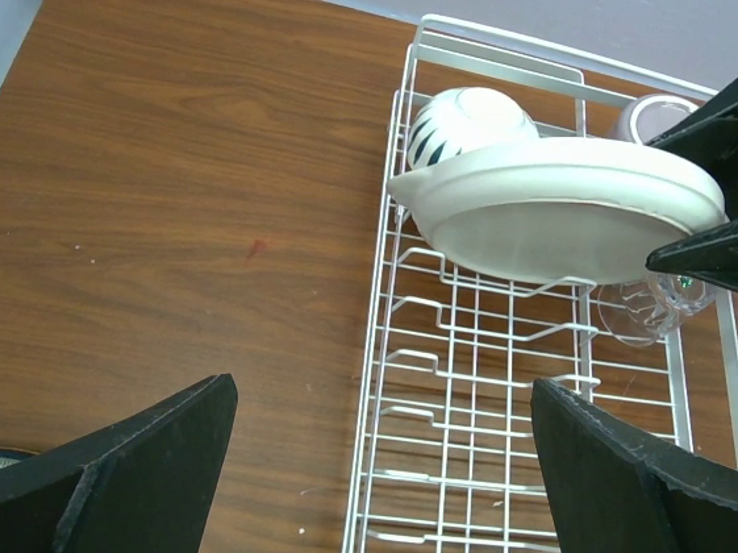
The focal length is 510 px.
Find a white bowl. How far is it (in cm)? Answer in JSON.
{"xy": [463, 119], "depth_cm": 38.2}
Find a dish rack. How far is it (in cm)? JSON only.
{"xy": [449, 533], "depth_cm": 38.4}
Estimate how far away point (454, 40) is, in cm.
40.1
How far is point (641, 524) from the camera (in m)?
0.080
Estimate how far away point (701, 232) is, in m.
0.262
